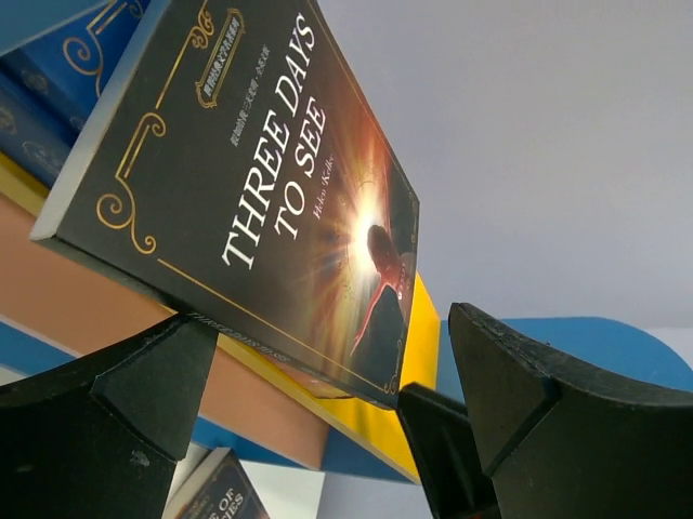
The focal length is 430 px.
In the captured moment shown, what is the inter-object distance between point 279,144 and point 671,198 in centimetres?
58.7

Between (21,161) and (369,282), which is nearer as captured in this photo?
(21,161)

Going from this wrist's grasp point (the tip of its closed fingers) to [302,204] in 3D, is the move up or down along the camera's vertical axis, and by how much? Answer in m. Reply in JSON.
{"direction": "up", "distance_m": 0.039}

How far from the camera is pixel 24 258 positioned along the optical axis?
229 millimetres

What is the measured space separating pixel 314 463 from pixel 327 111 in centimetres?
43.6

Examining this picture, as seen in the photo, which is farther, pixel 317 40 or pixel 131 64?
pixel 317 40

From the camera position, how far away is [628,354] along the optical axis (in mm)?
442

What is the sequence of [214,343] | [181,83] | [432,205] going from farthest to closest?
1. [432,205]
2. [214,343]
3. [181,83]

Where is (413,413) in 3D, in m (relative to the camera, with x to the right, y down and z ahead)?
(0.041, 0.095, 0.270)

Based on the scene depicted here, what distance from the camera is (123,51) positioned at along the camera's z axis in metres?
0.104

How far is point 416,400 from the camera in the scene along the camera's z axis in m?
0.272

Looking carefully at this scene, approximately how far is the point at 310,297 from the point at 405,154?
0.435m

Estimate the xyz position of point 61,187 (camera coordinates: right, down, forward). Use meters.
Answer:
(-0.061, -0.017, 0.089)

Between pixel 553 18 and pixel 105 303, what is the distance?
0.452 meters

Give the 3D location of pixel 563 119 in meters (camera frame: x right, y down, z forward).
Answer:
(0.242, -0.166, 0.476)

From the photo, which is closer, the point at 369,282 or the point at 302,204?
the point at 302,204

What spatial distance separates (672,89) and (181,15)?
0.505m

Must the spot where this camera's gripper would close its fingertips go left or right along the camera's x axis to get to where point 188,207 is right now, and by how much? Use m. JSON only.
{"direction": "left", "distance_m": 0.037}

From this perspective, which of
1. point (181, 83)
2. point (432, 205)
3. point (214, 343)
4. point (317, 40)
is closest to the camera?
point (181, 83)

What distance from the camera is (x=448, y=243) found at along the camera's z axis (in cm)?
68.6

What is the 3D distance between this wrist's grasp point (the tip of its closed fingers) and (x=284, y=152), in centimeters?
5.9

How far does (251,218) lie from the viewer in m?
0.135

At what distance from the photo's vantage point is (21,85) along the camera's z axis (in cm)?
8.9

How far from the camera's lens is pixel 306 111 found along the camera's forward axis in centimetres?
16.6

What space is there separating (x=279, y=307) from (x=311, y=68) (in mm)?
97

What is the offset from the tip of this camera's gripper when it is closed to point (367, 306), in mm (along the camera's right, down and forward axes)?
(15, 4, 62)

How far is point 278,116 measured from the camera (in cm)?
14.9
